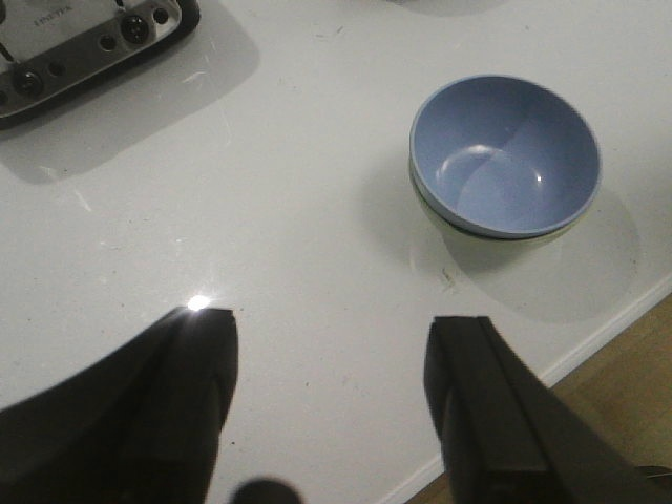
How far off is the spot at (289,477) from whoever took this picture? Use meters. Round it. Tell me briefly. It's about 0.34 m away.
Depth of the spot at (484,319) from the viewer? Use meters. Round it. Tell me briefly. It's roughly 0.11 m from the lens.
Can you tell me whether the spot at (153,454) or the spot at (91,184) is closer to the camera? Tell me briefly. I'd say the spot at (153,454).
Of the two, the spot at (344,96) and the spot at (516,373), which is closest to the camera? Tell me briefly. The spot at (516,373) is closer.
